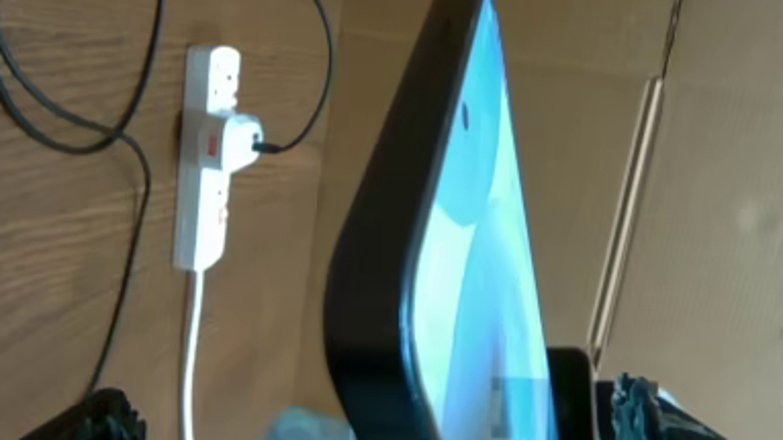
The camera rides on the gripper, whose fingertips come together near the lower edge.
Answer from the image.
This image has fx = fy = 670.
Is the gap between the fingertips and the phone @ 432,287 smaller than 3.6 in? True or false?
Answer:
True
